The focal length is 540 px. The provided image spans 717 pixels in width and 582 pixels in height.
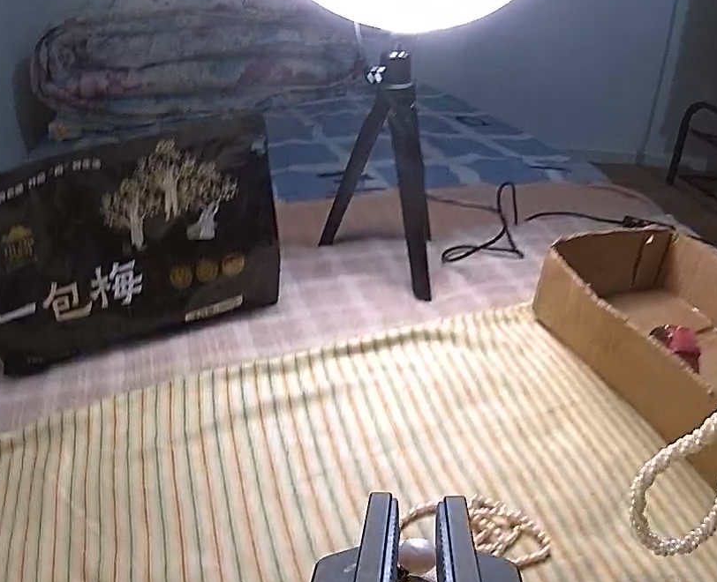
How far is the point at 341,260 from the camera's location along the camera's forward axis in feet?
1.630

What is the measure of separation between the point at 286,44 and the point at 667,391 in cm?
102.8

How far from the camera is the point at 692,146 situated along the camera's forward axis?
205.3 centimetres

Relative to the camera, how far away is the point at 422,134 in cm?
97.3

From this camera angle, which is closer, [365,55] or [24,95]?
[24,95]

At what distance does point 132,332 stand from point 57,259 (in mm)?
79

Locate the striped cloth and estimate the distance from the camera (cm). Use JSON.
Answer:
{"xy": [58, 523], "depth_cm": 24.3}

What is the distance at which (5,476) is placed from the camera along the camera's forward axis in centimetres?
26.3

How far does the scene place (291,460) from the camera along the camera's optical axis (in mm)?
292

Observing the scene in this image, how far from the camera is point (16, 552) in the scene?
222 mm

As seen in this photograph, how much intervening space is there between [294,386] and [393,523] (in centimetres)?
24.4

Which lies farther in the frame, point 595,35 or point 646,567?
point 595,35

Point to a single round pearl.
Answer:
(418, 555)

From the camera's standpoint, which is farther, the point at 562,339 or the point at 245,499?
the point at 562,339

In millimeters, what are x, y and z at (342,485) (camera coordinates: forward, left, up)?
(278, 10, -103)

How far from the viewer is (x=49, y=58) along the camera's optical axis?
34.58 inches

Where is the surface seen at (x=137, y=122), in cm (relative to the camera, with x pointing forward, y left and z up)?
(103.3, 46.0, 36.1)

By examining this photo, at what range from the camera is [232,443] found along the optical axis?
0.984 ft

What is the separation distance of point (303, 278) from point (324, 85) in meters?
0.817
